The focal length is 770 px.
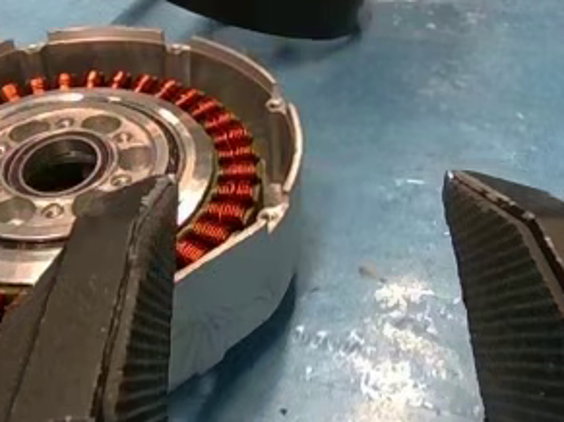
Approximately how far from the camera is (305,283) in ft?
0.532

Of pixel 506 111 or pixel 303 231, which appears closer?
pixel 303 231

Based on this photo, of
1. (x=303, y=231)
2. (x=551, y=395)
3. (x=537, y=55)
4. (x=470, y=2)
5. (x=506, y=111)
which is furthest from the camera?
(x=470, y=2)

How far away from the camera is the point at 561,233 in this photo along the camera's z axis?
81 millimetres

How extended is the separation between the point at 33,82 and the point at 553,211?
0.127 meters

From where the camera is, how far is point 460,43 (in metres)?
0.244

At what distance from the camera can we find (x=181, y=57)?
176 millimetres

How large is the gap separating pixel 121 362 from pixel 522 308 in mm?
42

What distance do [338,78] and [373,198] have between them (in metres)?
0.057

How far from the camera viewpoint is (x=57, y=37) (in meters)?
0.178

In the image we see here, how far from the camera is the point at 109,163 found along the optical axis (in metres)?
0.147

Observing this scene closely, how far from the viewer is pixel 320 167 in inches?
7.61

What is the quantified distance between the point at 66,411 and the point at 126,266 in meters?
0.019

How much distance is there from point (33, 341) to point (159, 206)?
0.035 meters

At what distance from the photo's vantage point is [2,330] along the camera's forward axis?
72mm

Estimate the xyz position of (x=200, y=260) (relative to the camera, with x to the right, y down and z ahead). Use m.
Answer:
(-0.013, 0.008, 0.121)

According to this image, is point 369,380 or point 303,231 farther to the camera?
point 303,231

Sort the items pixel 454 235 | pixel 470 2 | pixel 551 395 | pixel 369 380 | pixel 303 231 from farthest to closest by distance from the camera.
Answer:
pixel 470 2, pixel 303 231, pixel 369 380, pixel 454 235, pixel 551 395

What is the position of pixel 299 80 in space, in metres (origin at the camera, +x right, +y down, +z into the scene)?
(0.005, -0.039, 0.226)

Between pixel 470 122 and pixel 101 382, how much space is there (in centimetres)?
16.1

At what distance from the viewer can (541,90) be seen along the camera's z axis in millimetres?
221

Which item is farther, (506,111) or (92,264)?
(506,111)

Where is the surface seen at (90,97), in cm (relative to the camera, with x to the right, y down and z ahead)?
(-4.2, -2.5, 16.6)
